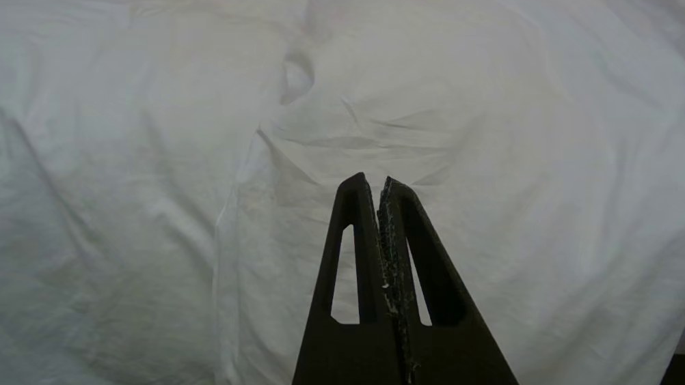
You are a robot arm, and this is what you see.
In this picture, how far from the camera is the spot at pixel (199, 128)?

About 0.395 m

In this picture, how far from the camera is the spot at pixel (347, 73)?

About 0.335 m

In this picture, how far from the camera is the spot at pixel (519, 250)?

About 0.307 m

